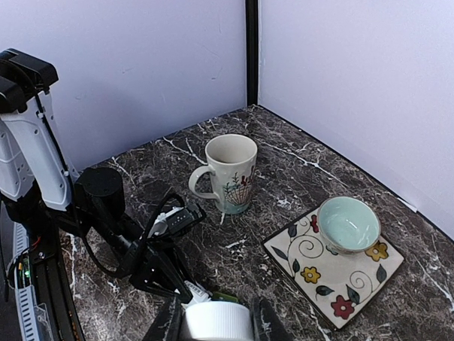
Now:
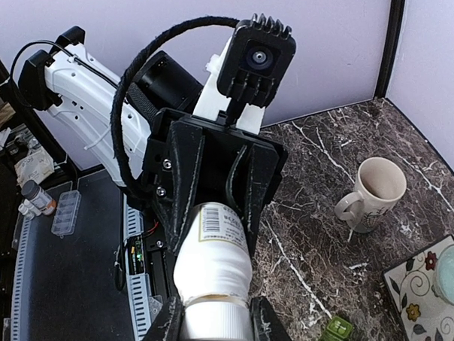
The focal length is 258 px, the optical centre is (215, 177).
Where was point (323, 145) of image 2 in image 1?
[192, 150]
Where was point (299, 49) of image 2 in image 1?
[161, 69]
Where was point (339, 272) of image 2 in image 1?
[215, 253]
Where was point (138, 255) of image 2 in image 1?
[27, 272]
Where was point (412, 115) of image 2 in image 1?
[282, 112]
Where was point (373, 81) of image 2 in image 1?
[242, 91]
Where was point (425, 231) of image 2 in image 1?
[306, 200]
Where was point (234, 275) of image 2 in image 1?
moved
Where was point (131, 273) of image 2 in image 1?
[19, 288]
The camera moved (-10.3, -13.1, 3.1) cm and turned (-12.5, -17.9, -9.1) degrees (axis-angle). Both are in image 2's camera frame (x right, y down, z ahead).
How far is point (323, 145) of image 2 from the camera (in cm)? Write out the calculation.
Match in image 1: (192, 150)
Lens distortion: too large to triangulate
Depth ≈ 61.0 cm
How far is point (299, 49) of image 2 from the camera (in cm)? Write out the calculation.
Match in image 1: (161, 69)
Lens distortion: too large to triangulate
Depth ≈ 57.8 cm
